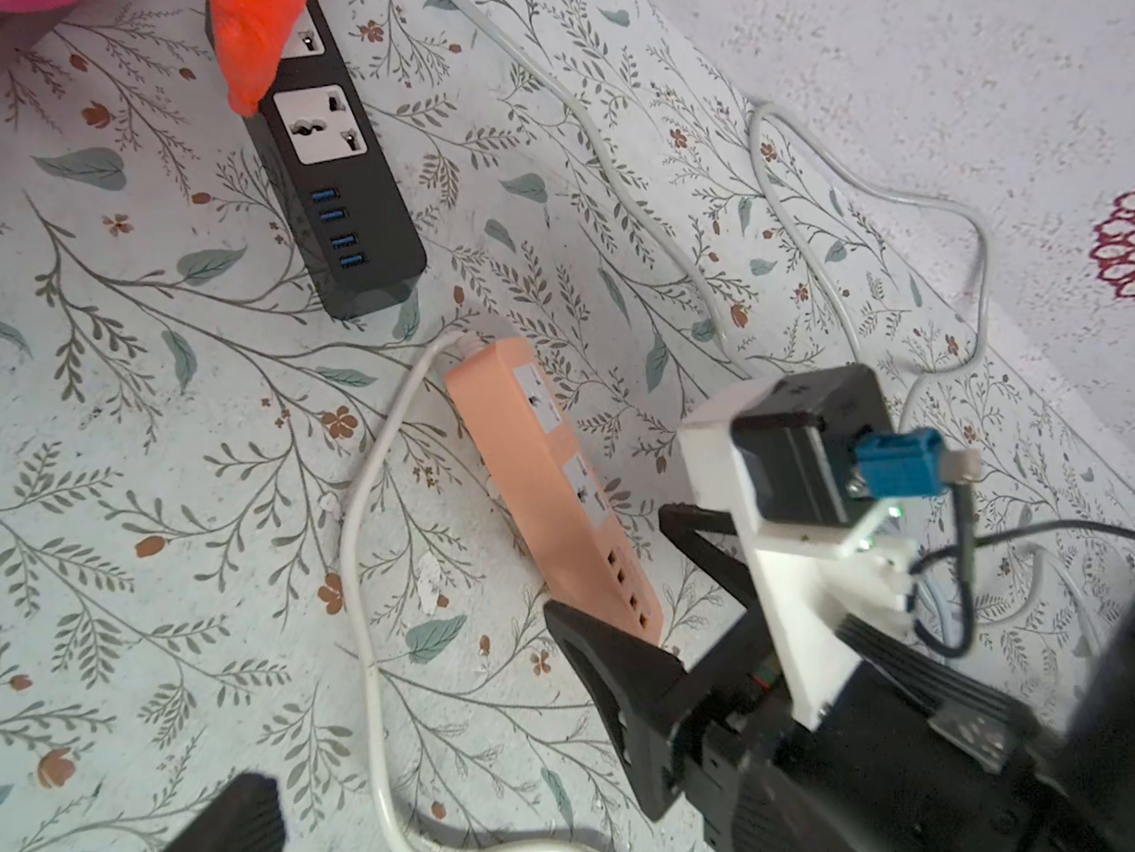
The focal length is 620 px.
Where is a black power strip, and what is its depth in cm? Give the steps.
Position in the image: (309, 128)
Edges: (272, 184), (376, 140)
Size in the image = √((376 − 272)² + (184 − 140)²) = 113 px
Real size ≈ 5.3 cm
Distance = focal length × real size / size in the image = 620 × 5.3 / 113 = 29.1 cm
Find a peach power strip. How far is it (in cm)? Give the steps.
Position in the image: (525, 438)
Edges: (516, 523), (597, 482)
Size in the image = √((597 − 516)² + (523 − 482)²) = 91 px
Real size ≈ 4.5 cm
Distance = focal length × real size / size in the image = 620 × 4.5 / 91 = 30.7 cm
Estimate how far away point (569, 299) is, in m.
0.367
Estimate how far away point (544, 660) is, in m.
0.315
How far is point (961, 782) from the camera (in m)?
0.163
